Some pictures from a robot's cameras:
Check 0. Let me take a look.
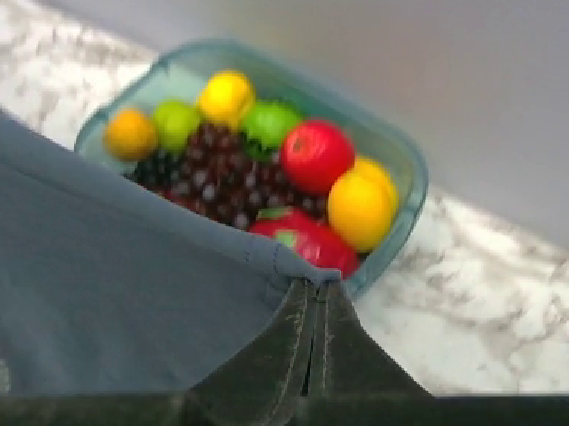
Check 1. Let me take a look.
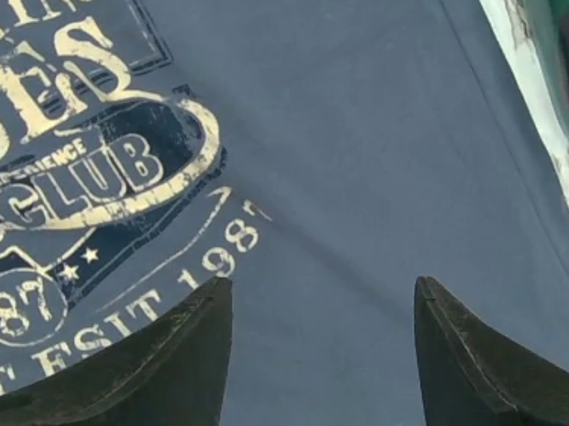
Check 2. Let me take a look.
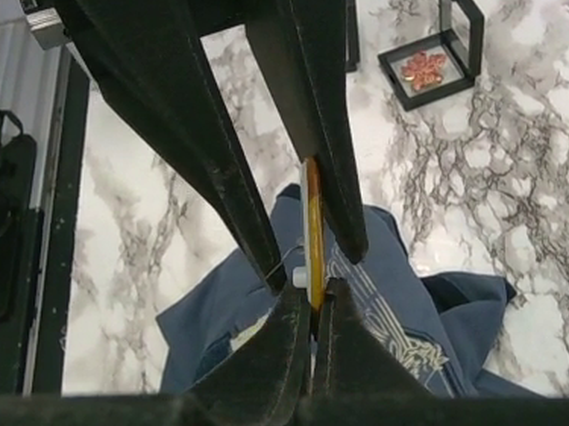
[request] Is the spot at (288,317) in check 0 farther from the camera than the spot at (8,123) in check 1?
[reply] no
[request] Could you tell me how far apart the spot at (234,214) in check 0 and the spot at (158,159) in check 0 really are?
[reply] 13.6 cm
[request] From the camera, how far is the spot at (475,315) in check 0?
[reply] 62.2 cm
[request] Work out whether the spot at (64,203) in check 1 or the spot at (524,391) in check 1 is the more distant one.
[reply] the spot at (64,203) in check 1
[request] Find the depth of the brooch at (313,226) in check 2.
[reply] 13.3 cm
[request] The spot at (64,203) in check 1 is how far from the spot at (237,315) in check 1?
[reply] 9.3 cm
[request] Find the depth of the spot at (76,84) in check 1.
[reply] 27.1 cm
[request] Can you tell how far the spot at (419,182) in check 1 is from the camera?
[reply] 29.8 cm
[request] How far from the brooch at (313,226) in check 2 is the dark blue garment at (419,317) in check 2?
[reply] 22.7 cm
